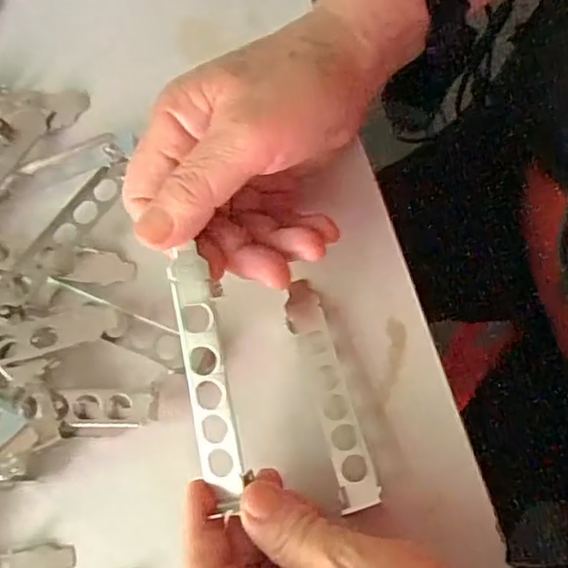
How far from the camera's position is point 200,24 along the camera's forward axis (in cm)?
36.6

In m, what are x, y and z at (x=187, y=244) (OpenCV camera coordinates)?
(-0.040, -0.017, 0.276)

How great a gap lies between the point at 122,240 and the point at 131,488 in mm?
129

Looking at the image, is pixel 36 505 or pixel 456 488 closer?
pixel 456 488

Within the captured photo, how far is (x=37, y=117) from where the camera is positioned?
1.184 ft

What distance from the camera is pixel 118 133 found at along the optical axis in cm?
35.3

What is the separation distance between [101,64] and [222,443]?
229 mm

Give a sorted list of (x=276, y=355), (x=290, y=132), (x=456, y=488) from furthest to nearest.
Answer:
(x=276, y=355)
(x=456, y=488)
(x=290, y=132)

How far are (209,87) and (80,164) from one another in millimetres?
117

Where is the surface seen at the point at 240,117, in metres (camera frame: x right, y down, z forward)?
(-0.016, -0.067, 0.254)

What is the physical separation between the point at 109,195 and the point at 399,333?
0.553ft

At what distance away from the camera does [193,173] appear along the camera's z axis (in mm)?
259

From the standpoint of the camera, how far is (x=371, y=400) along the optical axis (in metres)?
0.30

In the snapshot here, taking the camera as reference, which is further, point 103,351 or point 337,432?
point 103,351

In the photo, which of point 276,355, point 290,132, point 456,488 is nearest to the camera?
point 290,132

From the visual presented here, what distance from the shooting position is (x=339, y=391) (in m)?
0.30

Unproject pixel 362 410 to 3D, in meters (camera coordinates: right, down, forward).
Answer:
(0.041, 0.065, 0.300)

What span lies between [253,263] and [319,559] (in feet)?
0.43

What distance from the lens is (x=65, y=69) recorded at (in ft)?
1.20

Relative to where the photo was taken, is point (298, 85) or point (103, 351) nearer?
point (298, 85)

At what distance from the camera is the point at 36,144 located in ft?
1.18

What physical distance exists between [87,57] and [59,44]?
17 millimetres

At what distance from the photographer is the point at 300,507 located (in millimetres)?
255
